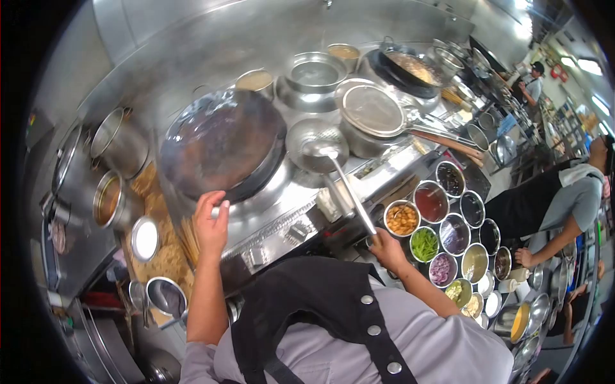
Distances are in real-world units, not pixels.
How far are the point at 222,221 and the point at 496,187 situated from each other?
2.781 meters

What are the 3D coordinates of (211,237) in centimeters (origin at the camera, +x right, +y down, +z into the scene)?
(-21.3, 9.2, 31.8)

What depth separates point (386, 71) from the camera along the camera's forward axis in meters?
0.900

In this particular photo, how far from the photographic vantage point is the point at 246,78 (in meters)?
0.801

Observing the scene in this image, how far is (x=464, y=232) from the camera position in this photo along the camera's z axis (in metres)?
0.600

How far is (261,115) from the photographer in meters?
0.636

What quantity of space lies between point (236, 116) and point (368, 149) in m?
0.567

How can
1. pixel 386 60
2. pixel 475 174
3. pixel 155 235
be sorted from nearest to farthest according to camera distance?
1. pixel 155 235
2. pixel 386 60
3. pixel 475 174

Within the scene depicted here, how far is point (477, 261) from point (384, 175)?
0.549 m

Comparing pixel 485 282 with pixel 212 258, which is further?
pixel 485 282

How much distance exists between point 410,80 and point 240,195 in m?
1.023

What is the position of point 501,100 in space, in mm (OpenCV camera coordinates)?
(1564, -785, 1084)

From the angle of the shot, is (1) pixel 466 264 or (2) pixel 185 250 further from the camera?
(1) pixel 466 264

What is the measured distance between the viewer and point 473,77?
1.146 meters

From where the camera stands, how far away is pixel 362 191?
0.662 metres

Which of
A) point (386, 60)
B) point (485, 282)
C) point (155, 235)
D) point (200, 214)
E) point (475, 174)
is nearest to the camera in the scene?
point (200, 214)

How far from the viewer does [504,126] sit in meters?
1.289

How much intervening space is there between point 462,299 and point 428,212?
0.382m

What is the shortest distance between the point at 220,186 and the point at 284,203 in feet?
0.853

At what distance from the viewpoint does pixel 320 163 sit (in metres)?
0.754

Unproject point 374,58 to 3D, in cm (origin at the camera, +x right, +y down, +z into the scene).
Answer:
(27.3, -73.1, 91.5)

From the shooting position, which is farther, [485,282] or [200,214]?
[485,282]

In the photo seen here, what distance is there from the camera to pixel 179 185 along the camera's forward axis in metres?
0.507
